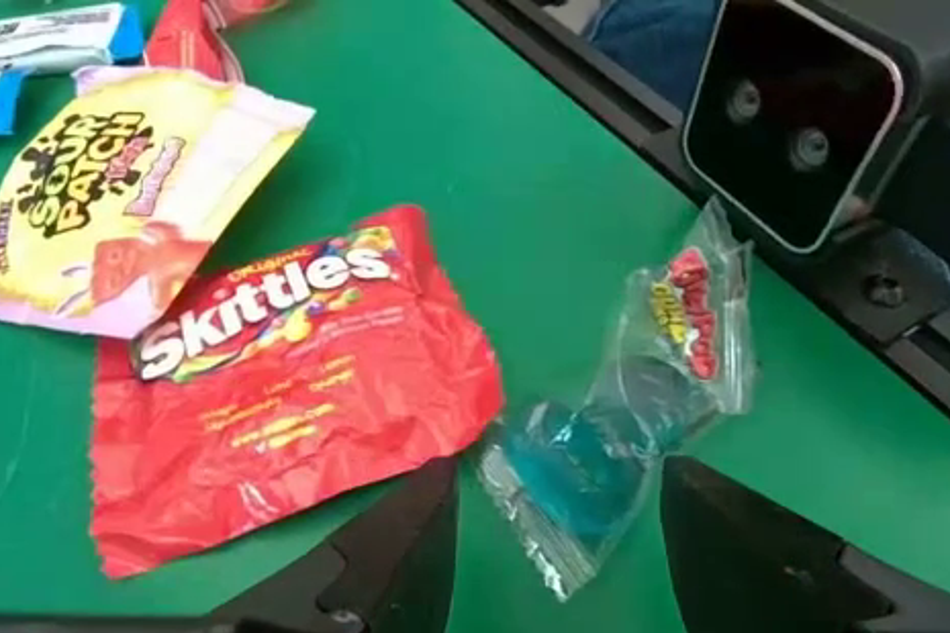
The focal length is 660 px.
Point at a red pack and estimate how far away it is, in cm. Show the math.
Location: (309, 378)
Edges: (93, 457), (465, 314)
Size in pixels = sqrt((465 - 93)^2 + (457 - 314)^2) = 399 px
Actual size ≈ 8.1 cm
Distance from the camera = focal length * actual size / size in pixels = 660 * 8.1 / 399 = 13.4 cm
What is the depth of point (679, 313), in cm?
12.3
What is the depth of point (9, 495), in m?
0.136
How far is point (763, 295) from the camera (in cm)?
14.6
